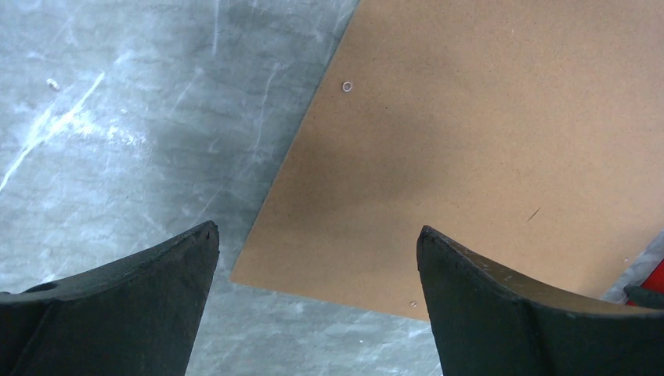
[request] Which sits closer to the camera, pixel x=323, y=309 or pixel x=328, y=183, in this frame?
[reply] Pixel x=328, y=183.
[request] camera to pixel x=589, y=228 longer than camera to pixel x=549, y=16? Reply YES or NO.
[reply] YES.
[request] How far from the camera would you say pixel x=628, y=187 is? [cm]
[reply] 24.0 centimetres.
